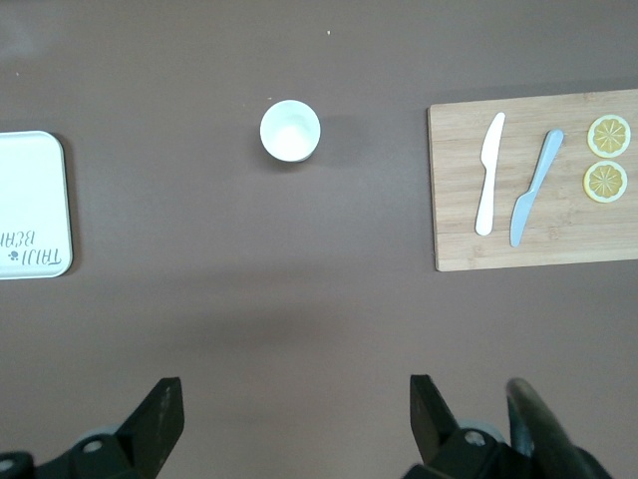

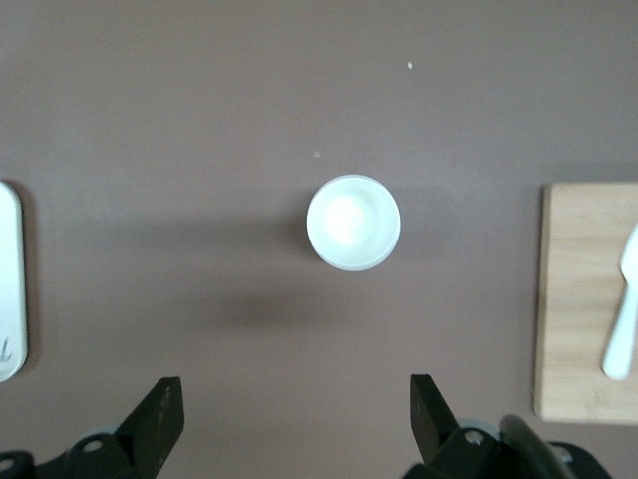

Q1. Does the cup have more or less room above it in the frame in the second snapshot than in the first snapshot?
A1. more

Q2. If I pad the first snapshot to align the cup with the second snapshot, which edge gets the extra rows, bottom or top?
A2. top

